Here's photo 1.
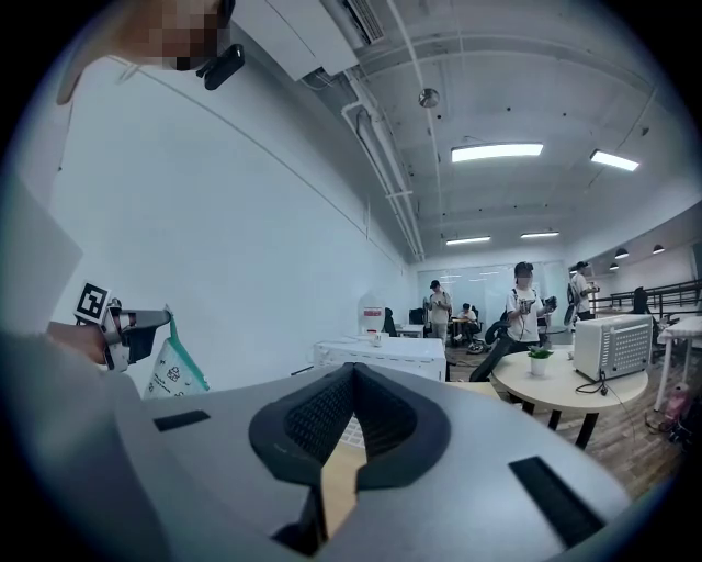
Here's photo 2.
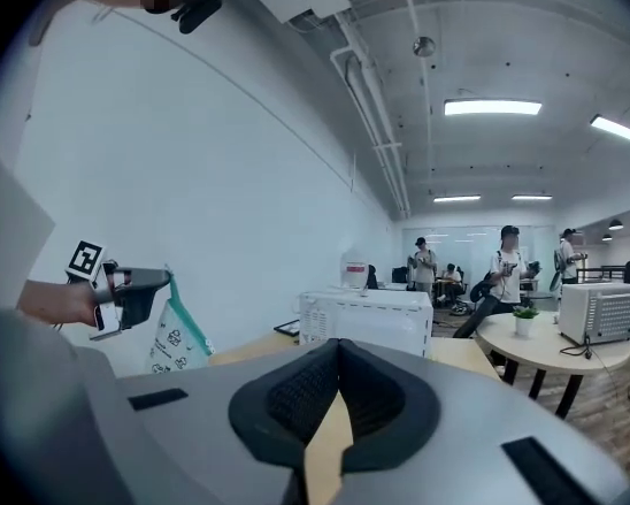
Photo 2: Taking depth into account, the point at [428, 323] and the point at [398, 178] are 3.45 m apart.
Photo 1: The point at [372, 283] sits 2.38 m from the camera.
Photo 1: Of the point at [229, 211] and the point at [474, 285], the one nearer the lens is the point at [229, 211].
